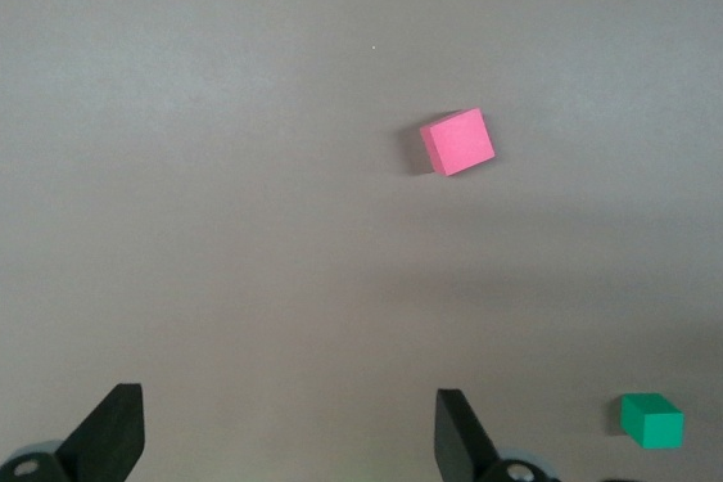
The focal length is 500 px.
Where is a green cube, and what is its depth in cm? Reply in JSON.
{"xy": [654, 419], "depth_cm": 63.4}
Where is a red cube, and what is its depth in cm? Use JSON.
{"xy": [457, 142], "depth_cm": 56.0}
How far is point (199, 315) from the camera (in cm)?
66.1
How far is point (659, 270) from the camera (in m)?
0.65
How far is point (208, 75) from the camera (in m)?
0.60
